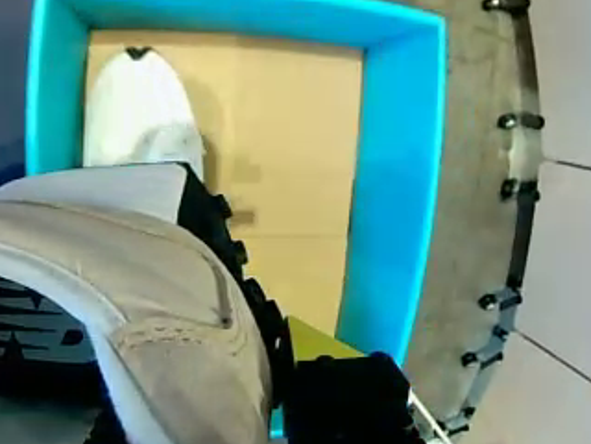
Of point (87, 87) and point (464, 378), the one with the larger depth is point (464, 378).
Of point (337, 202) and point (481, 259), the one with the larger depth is point (481, 259).
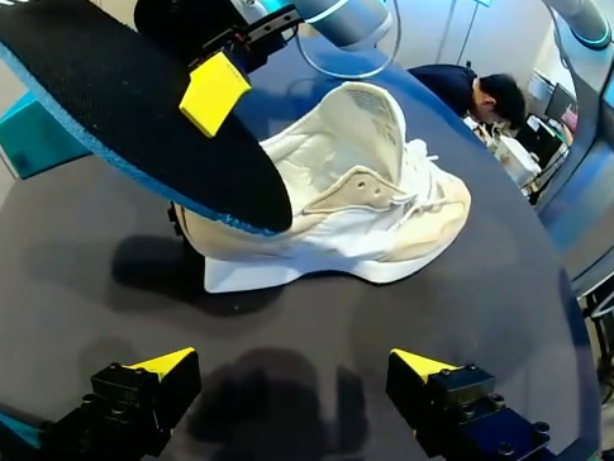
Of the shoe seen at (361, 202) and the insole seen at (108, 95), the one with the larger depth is the shoe.
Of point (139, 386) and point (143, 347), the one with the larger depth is point (143, 347).
